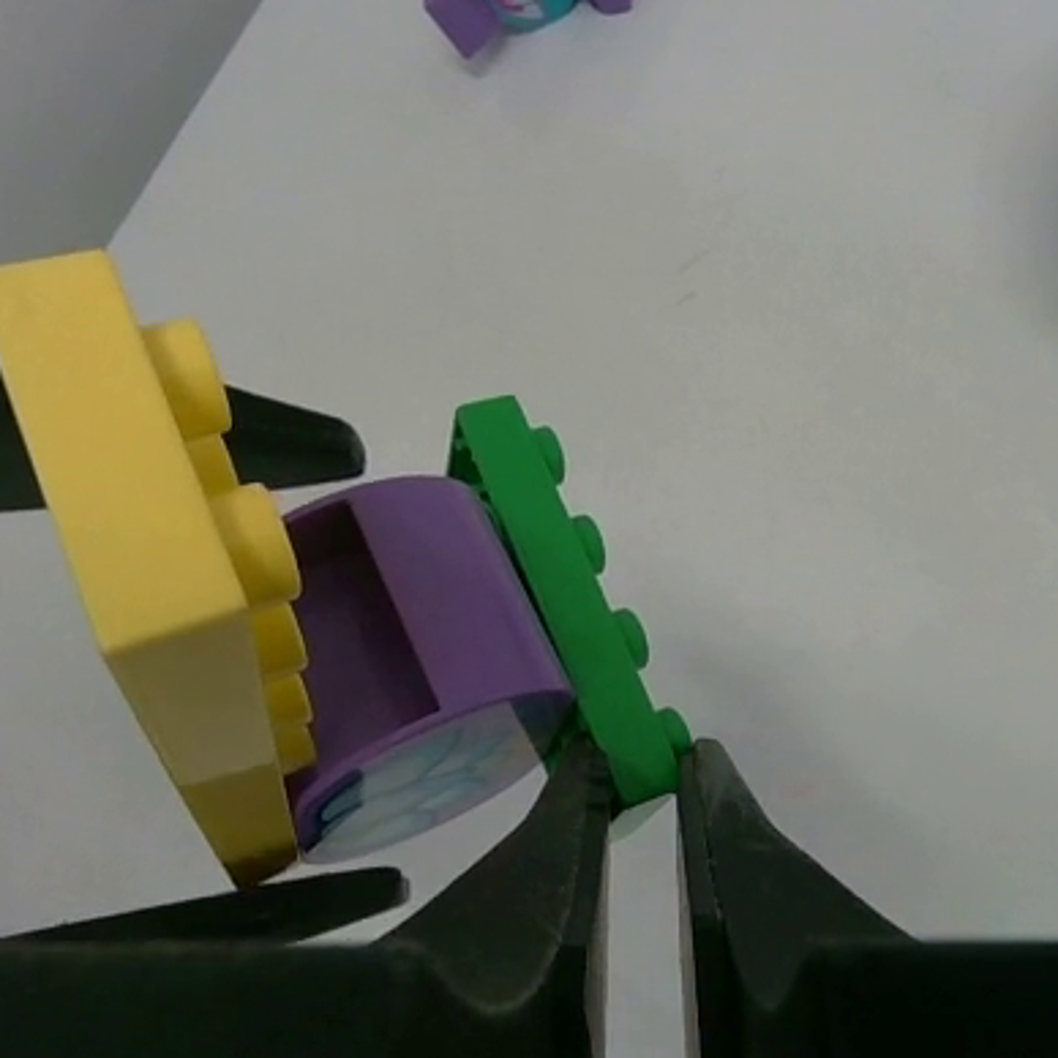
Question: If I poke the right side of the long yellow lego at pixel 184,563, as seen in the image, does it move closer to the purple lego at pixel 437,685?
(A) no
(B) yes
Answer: (A) no

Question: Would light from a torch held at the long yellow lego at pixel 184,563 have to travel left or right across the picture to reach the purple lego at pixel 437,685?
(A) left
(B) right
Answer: (B) right

